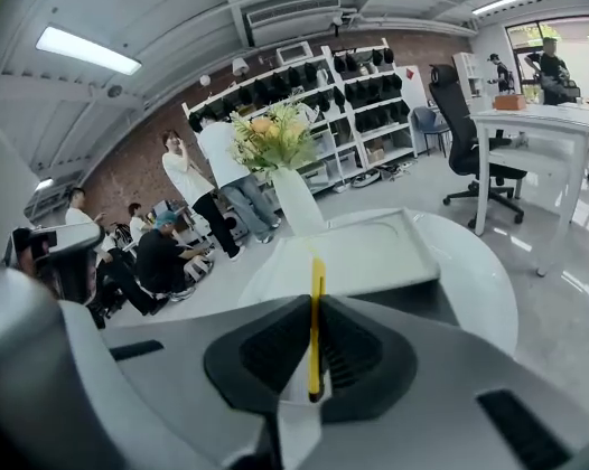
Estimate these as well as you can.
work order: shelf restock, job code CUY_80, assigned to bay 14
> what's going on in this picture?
a gripper is holding something thin and yellow in front of a round white table with a vase of flowers, while several people stand or sit around a workshop-like room with shelves and desks.
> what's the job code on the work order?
CUY_80
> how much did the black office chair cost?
i can't tell its price from a photo.
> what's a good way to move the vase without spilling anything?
grip it gently around its body, keep it upright and move it slowly so it doesn't tip.
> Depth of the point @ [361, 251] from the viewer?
0.23 metres
